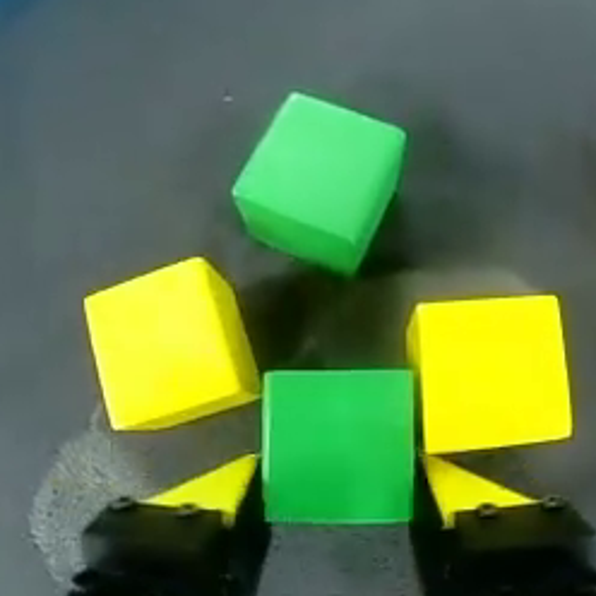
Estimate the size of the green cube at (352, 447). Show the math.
True span ~ 2.9 cm
Endpoints: (263, 447), (416, 447)
Span in pixels = 416 - 263 = 153 px
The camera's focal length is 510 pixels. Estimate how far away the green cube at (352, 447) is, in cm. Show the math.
Distance from the camera = focal length * true span / span in pixels = 510 * 2.9 / 153 = 9.7 cm
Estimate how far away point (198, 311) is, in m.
0.10
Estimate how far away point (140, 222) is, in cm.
13.4
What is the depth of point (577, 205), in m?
0.13
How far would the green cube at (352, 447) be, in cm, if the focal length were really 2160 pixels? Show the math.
Distance from the camera = focal length * true span / span in pixels = 2160 * 2.9 / 153 = 40.9 cm
